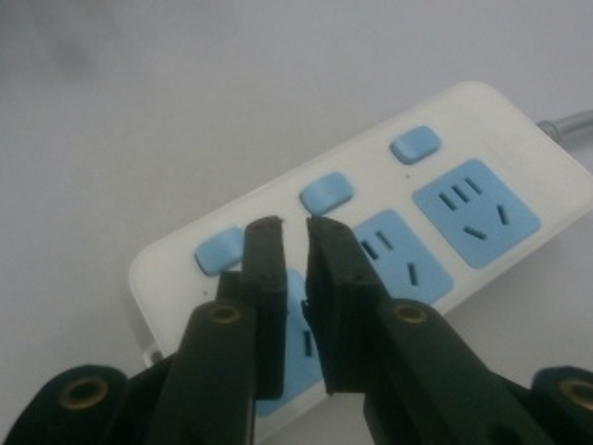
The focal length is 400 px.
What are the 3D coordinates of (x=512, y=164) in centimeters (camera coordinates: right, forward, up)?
(8.0, 15.8, 2.2)

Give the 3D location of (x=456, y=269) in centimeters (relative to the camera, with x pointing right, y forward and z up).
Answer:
(5.2, 13.8, -1.6)

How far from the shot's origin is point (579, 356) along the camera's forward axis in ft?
0.524

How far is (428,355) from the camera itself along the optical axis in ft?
0.206

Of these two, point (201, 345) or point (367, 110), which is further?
point (367, 110)

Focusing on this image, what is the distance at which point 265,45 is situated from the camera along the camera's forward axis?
21.1cm

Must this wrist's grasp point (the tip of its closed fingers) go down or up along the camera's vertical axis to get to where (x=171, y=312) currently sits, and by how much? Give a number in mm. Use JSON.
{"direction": "down", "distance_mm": 19}

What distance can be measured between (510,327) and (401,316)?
11.2 centimetres

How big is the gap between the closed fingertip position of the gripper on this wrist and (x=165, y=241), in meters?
0.046

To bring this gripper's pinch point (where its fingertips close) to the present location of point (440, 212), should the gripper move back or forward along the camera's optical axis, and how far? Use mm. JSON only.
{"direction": "forward", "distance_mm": 33}

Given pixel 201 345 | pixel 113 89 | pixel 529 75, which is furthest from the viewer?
pixel 529 75

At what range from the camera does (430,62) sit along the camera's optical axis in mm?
216

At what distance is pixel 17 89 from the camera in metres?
0.185

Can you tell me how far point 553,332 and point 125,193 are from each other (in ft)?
0.591

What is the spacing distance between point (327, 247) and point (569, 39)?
0.226 meters

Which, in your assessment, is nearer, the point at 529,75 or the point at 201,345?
the point at 201,345

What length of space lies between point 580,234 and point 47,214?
227mm

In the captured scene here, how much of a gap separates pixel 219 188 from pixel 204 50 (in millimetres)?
82

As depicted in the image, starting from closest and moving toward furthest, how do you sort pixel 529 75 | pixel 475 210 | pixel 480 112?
pixel 475 210
pixel 480 112
pixel 529 75

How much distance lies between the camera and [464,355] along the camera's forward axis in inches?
2.48

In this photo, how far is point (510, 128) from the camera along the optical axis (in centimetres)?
16.6

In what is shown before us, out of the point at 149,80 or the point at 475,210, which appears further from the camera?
the point at 149,80

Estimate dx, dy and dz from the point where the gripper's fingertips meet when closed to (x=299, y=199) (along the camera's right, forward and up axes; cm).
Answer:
(0.3, 3.0, 1.7)

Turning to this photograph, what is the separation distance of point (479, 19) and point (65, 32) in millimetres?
226

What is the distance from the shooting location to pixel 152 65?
198mm

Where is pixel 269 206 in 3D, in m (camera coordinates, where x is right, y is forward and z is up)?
(-0.010, 0.141, 0.006)

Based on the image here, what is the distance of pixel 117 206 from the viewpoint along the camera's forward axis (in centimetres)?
16.5
